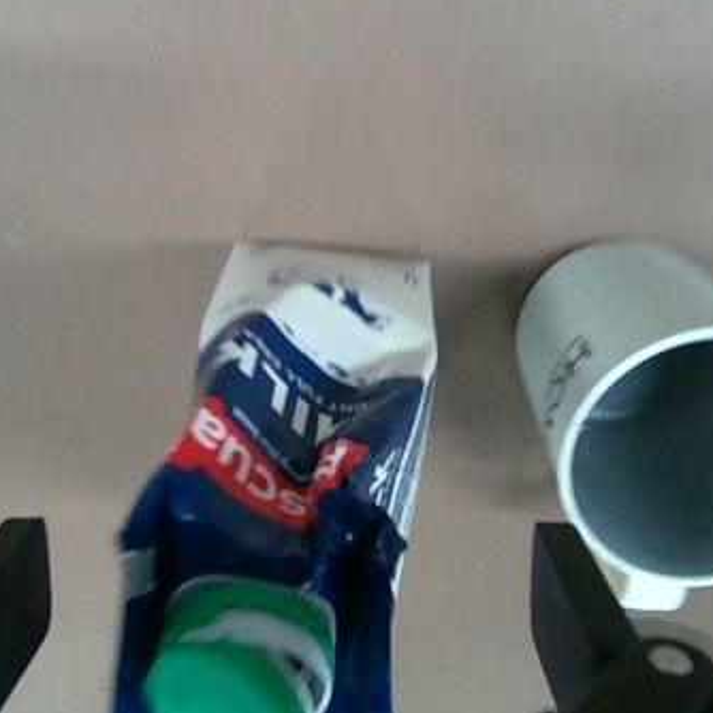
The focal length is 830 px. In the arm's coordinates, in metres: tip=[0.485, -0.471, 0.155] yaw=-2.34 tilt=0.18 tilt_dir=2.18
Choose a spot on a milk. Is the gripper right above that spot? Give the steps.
Milk: at (282, 509)
Where the gripper would land: (290, 571)
Gap right in the image: about -0.002 m
Gap up in the image: about 0.009 m
Image right, in the arm's axes = (cos(yaw), sin(yaw)) = (cos(-2.34), sin(-2.34)) = (-0.696, -0.718)
Image up, in the arm's axes = (-sin(yaw), cos(yaw)) = (0.718, -0.696)
Move = gap right * image right + gap up * image up = -0.002 * (-0.696, -0.718) + 0.009 * (0.718, -0.696) = (0.008, -0.005) m
Goal = tip + move = (0.485, -0.471) + (0.008, -0.005) = (0.493, -0.476) m
Length of the move = sqrt(0.008^2 + (-0.005)^2) = 0.009 m
Lined up (within 0.02 m)? 0.009 < 0.02, so yes
